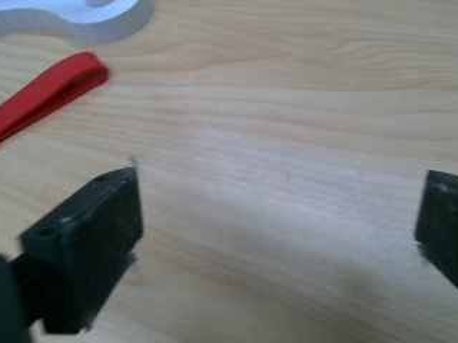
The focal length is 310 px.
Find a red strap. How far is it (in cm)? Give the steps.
Pixel: (78, 73)
Edges: (15, 94), (33, 122)
Size in pixels = sqrt((33 - 15)^2 + (122 - 94)^2) = 33 px
Physical size ≈ 1.7 cm
Depth = focal length * physical size / size in pixels = 310 * 1.7 / 33 = 16.0 cm
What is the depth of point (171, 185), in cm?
14.4
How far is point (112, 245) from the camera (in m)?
0.076
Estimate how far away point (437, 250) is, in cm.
8.4
